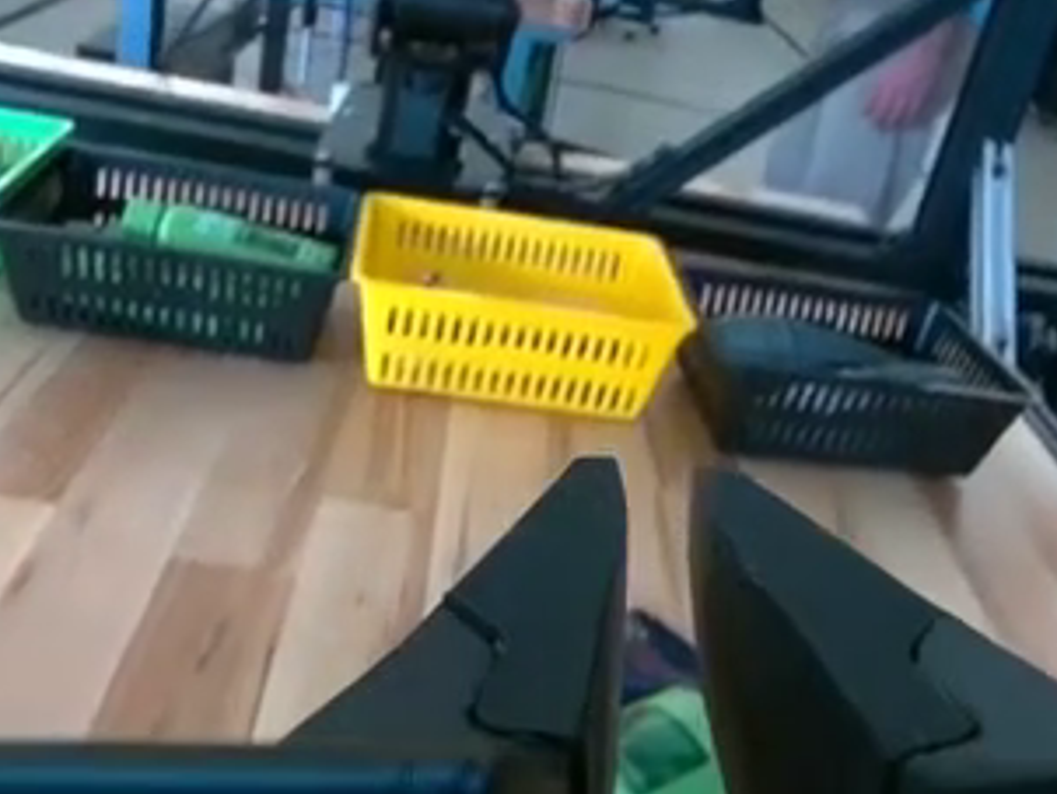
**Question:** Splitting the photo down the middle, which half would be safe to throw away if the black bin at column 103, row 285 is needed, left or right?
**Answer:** right

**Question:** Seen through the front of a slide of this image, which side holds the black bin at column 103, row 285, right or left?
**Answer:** left

